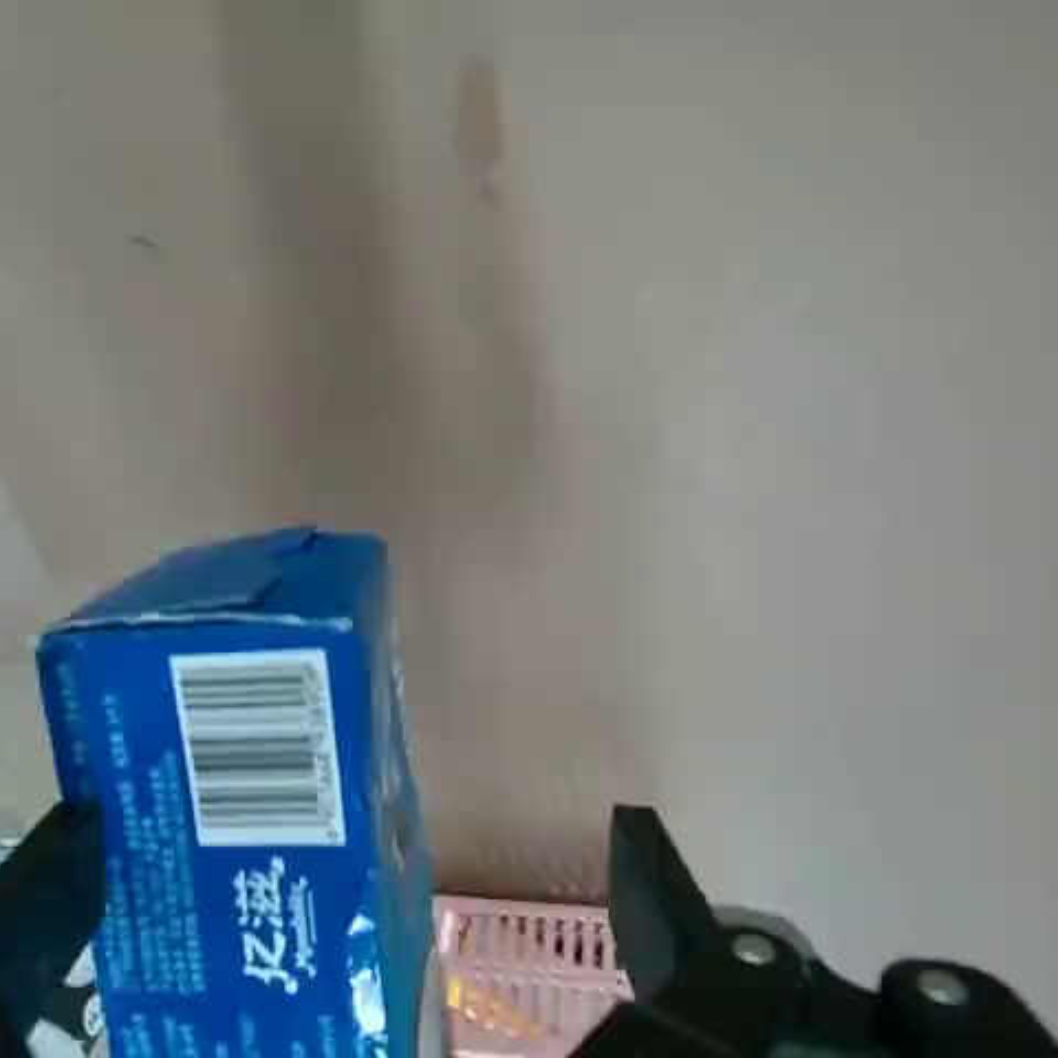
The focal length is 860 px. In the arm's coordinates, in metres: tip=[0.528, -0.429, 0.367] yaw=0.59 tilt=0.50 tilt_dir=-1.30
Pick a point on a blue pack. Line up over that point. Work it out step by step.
Blue pack: at (221, 695)
Going straight down, the gripper lands at: (364, 818)
Gap right in the image ≈ -0.021 m
Gap up in the image ≈ 0.031 m
Image right, in the arm's axes = (cos(yaw), sin(yaw)) = (cos(0.59), sin(0.59)) = (0.831, 0.556)
Image up, in the arm's axes = (-sin(yaw), cos(yaw)) = (-0.556, 0.831)
Move = gap right × image right + gap up × image up = -0.021 × (0.831, 0.556) + 0.031 × (-0.556, 0.831) = (-0.035, 0.014) m
Goal = tip + move = (0.528, -0.429) + (-0.035, 0.014) = (0.493, -0.415) m
Distance to move = √((-0.035)² + 0.014²) = 0.038 m
Lined up already (within 0.02 m)? 0.038 ≥ 0.02, so no
